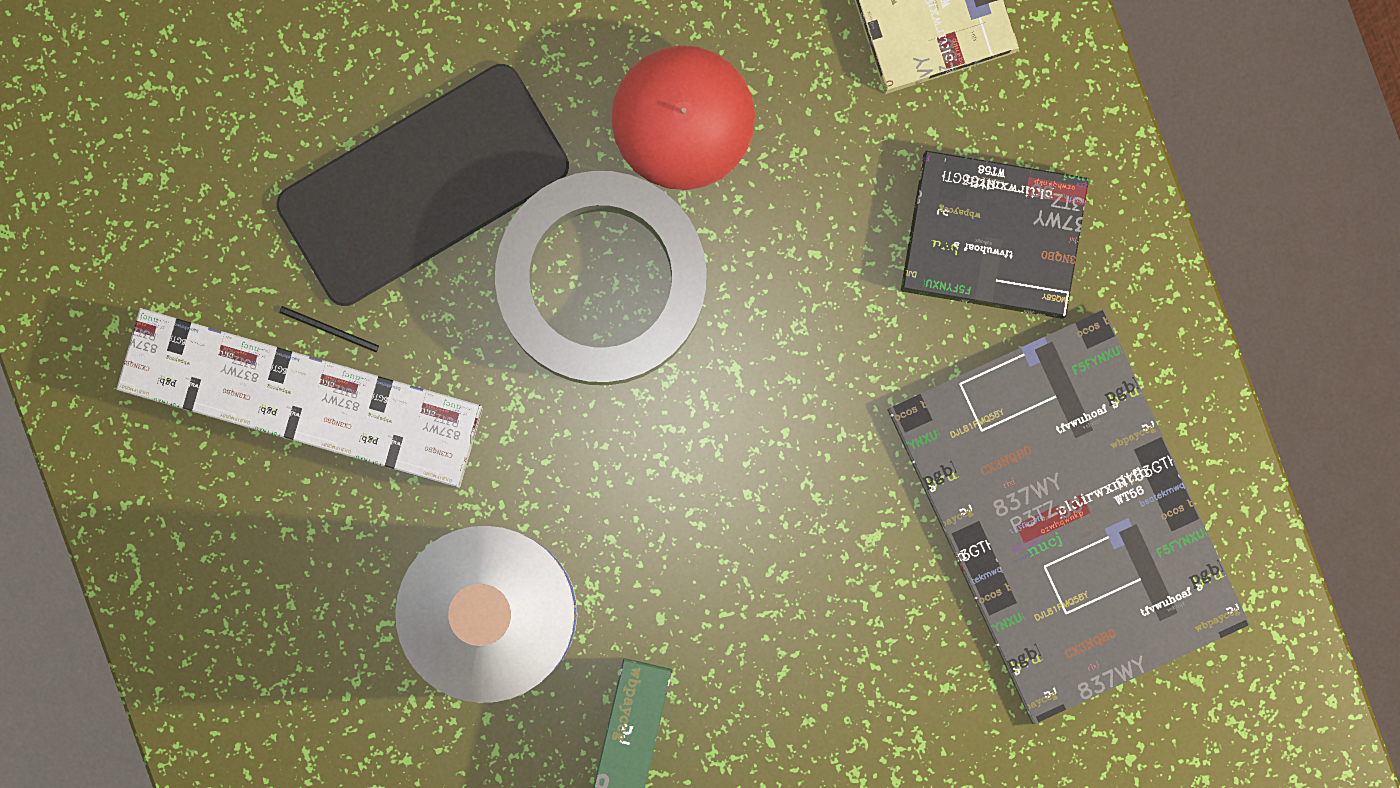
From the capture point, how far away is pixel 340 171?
2.95 m

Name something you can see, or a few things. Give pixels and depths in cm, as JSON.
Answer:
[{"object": "bottle", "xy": [485, 614], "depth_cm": 264.0}, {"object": "box", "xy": [299, 398], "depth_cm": 291.5}]

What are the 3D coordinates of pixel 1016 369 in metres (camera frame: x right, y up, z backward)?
(0.170, 0.013, -2.943)

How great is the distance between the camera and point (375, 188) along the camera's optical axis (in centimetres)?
295.0

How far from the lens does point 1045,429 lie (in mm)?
2942

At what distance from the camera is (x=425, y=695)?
2.95m

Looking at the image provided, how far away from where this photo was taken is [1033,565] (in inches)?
115.72

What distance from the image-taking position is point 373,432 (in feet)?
9.56

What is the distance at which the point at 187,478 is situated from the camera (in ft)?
9.68

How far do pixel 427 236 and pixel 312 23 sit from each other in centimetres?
13.2

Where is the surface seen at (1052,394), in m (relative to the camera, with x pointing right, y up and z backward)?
(0.190, 0.000, -2.943)

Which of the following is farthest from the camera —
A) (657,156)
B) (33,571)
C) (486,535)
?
(33,571)

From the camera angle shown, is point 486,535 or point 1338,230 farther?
point 1338,230

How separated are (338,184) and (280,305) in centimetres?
7.3

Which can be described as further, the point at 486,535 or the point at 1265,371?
the point at 1265,371

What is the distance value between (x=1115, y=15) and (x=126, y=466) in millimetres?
588

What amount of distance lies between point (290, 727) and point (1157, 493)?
0.48 meters

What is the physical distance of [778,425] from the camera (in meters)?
2.96
